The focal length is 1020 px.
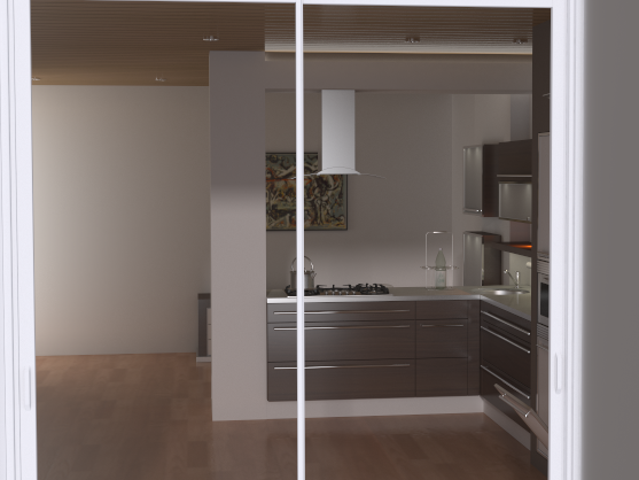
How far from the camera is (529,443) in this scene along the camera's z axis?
6.69 metres

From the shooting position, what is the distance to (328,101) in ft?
24.7

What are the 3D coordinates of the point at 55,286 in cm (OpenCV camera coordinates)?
(-264, 46, 1018)

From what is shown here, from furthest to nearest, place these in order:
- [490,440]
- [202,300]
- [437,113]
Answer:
[437,113]
[202,300]
[490,440]

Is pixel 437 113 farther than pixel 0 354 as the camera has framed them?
Yes

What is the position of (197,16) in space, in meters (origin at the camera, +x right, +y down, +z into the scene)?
(-0.69, -1.27, 5.74)

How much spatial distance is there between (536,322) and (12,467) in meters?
3.43

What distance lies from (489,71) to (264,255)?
7.10 ft

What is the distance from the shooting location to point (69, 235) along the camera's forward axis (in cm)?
1016

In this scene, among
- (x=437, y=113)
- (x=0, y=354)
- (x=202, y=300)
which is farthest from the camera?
(x=437, y=113)

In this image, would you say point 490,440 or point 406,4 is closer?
point 406,4

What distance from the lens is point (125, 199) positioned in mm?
10205

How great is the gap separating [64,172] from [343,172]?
374 cm

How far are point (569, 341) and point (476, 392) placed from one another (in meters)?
3.52

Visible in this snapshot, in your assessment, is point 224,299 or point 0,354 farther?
point 224,299

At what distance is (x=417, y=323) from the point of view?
24.8ft

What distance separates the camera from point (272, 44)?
6973 mm

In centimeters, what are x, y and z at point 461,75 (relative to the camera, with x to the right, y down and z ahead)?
(106, -123, 756)

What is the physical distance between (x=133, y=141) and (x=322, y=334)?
12.2ft

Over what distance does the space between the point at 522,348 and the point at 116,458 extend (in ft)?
8.81

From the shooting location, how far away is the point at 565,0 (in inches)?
163

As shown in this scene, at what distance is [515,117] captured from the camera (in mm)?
8144

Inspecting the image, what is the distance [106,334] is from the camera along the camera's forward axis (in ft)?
33.7
